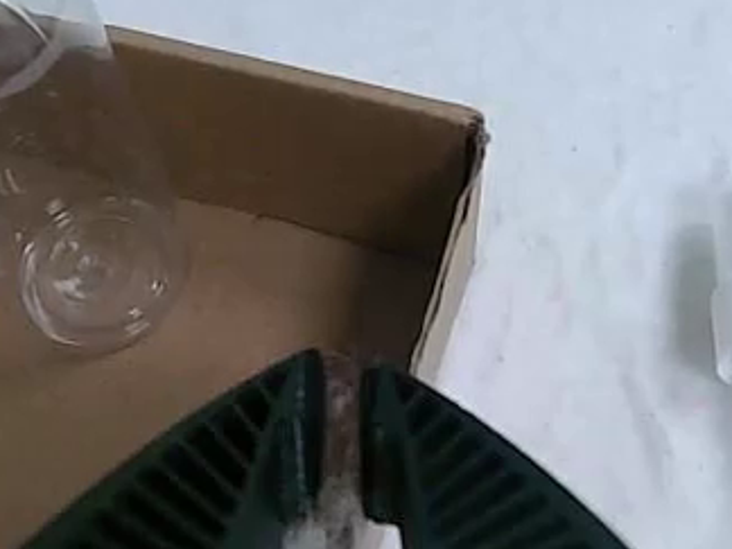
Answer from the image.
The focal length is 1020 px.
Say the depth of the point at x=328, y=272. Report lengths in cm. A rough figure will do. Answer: 23 centimeters
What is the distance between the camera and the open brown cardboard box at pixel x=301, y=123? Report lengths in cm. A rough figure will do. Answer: 20 centimeters
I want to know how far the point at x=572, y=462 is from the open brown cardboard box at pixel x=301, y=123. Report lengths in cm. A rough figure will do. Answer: 9 centimeters
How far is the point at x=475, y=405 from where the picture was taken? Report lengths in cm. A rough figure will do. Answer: 22 centimeters
